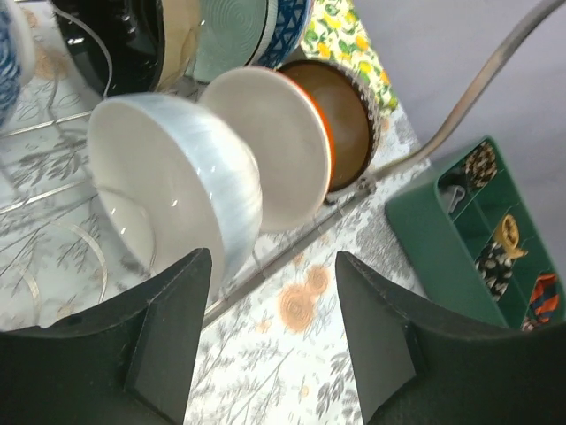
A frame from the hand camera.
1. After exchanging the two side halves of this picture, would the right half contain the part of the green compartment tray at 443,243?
no
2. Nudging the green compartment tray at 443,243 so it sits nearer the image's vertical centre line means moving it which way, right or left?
left
